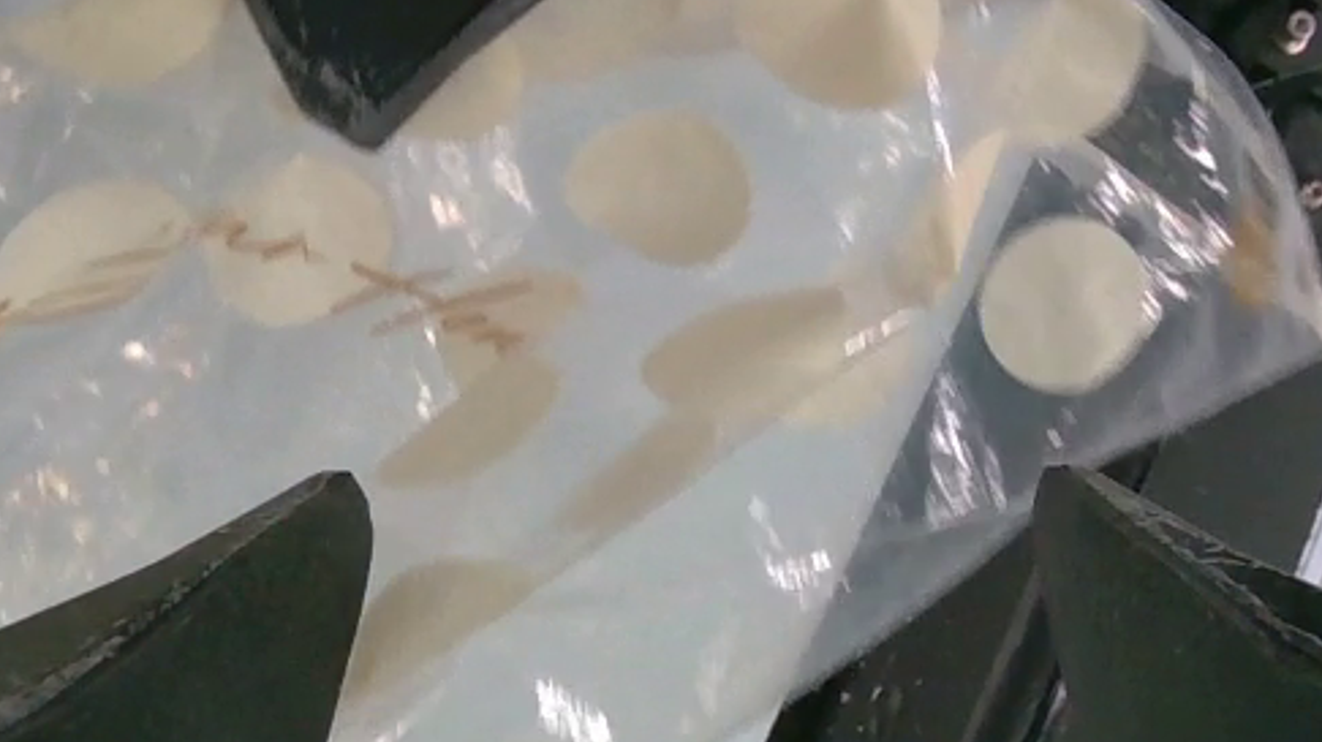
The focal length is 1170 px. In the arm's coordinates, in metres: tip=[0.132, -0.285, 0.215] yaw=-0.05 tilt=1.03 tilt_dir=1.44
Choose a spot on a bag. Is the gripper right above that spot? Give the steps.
Bag: at (858, 343)
Spot straight below the gripper: (620, 510)
Gap right in the image ≈ 0.074 m
Gap up in the image ≈ 0.051 m
Image right, in the arm's axes = (cos(yaw), sin(yaw)) = (cos(-0.05), sin(-0.05)) = (0.999, -0.050)
Image up, in the arm's axes = (-sin(yaw), cos(yaw)) = (0.050, 0.999)
Move = gap right × image right + gap up × image up = 0.074 × (0.999, -0.050) + 0.051 × (0.050, 0.999) = (0.076, 0.047) m
Target = tip + move = (0.132, -0.285) + (0.076, 0.047) = (0.208, -0.238) m
Length of the move = √(0.076² + 0.047²) = 0.089 m
Lined up (within 0.02 m)? 0.089 ≥ 0.02, so no
